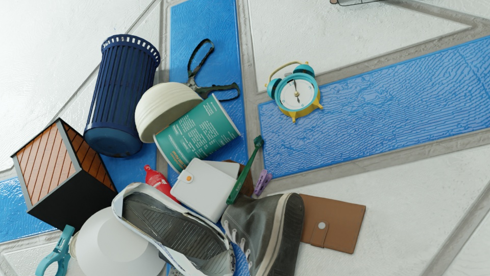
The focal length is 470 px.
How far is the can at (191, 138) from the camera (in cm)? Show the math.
Edge pixels: (163, 156), (227, 112)
Physical size ~ 15.4 cm
Size in the image = sqrt((227 - 163)**2 + (156 - 112)**2) = 78 px
Distance = focal length * physical size / size in the image = 470 * 15.4 / 78 = 92.8 cm
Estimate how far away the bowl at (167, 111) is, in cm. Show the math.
Edge pixels: (139, 137), (194, 90)
Physical size ~ 14.8 cm
Size in the image = sqrt((194 - 139)**2 + (137 - 90)**2) = 72 px
Distance = focal length * physical size / size in the image = 470 * 14.8 / 72 = 96.6 cm
